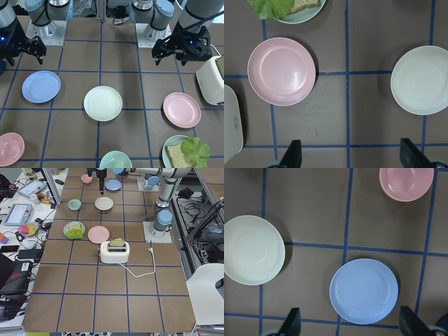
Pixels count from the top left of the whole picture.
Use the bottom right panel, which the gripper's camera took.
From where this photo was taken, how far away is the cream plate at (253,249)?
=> about 18.8 inches
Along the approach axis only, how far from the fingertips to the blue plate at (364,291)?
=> about 12.8 inches
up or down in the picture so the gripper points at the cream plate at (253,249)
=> up
